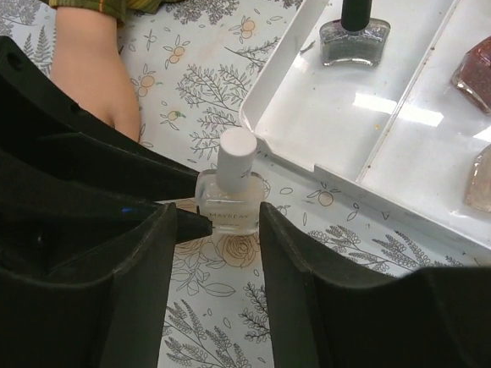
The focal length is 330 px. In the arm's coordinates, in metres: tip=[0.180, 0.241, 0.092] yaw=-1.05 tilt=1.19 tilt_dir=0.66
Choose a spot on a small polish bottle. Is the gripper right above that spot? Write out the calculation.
Small polish bottle: at (230, 190)
Spot straight below the gripper: (231, 218)
Gap right in the picture: about 0.004 m
Gap up in the picture: about 0.011 m
Picture right, in the arm's axes = (cos(yaw), sin(yaw)) = (cos(-1.05), sin(-1.05)) = (0.498, -0.867)
Picture up, in the arm's axes = (-sin(yaw), cos(yaw)) = (0.867, 0.498)
Move = gap right * picture right + gap up * picture up = 0.004 * (0.498, -0.867) + 0.011 * (0.867, 0.498) = (0.012, 0.002) m
New position = tip + move = (0.180, 0.241) + (0.012, 0.002) = (0.192, 0.243) m
Distance to move = sqrt(0.012^2 + 0.002^2) = 0.012 m
Lined up (within 0.02 m)? 0.012 < 0.02, so yes
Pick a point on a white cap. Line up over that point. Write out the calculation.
White cap: at (238, 141)
Spot straight below the gripper: (231, 218)
Gap right in the picture: about 0.015 m
Gap up in the picture: about 0.025 m
Picture right, in the arm's axes = (cos(yaw), sin(yaw)) = (cos(-1.05), sin(-1.05)) = (0.498, -0.867)
Picture up, in the arm's axes = (-sin(yaw), cos(yaw)) = (0.867, 0.498)
Move = gap right * picture right + gap up * picture up = 0.015 * (0.498, -0.867) + 0.025 * (0.867, 0.498) = (0.029, -0.001) m
New position = tip + move = (0.180, 0.241) + (0.029, -0.001) = (0.209, 0.240) m
Distance to move = sqrt(0.029^2 + (-0.001)^2) = 0.029 m
Lined up already (within 0.02 m)? 0.029 >= 0.02, so no
